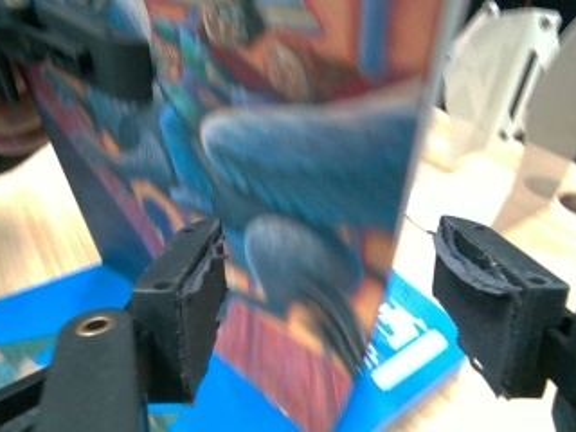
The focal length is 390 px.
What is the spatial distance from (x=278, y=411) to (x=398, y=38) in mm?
154

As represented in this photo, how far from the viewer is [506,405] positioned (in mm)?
210

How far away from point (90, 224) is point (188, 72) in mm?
139

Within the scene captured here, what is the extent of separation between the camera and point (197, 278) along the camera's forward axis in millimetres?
76

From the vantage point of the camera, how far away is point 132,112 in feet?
0.495

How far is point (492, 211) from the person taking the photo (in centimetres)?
35.3

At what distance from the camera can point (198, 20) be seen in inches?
4.50

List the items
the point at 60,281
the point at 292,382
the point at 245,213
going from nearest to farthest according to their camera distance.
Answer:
1. the point at 245,213
2. the point at 292,382
3. the point at 60,281

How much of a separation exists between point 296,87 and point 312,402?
12.1 cm

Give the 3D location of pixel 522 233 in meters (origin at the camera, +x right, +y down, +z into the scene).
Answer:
(0.204, 0.015, 0.332)

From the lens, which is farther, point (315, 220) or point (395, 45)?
point (315, 220)

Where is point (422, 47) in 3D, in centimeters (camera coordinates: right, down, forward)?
(2.7, -3.4, 7.8)

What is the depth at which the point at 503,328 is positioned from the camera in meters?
0.071

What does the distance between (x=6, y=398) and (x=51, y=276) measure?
0.243 meters

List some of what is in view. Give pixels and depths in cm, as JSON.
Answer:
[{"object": "blue book", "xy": [422, 346], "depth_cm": 19.1}]

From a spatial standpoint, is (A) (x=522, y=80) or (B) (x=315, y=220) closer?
(B) (x=315, y=220)

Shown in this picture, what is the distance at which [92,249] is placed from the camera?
0.972ft

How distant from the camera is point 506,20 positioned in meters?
0.336
